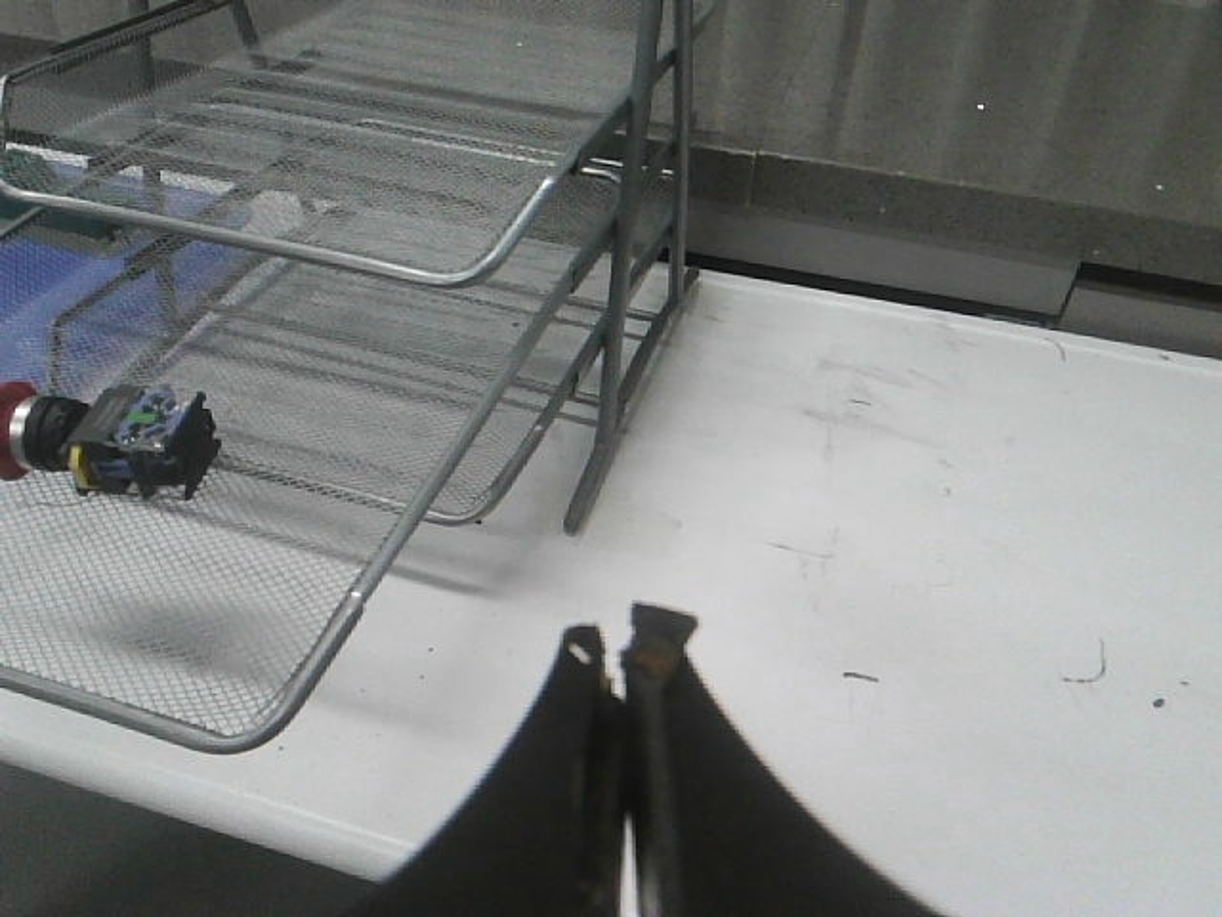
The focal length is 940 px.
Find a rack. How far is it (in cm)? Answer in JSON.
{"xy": [384, 249], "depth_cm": 37.5}
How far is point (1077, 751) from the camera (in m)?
0.394
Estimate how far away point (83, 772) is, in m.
0.369
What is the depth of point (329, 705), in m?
0.393
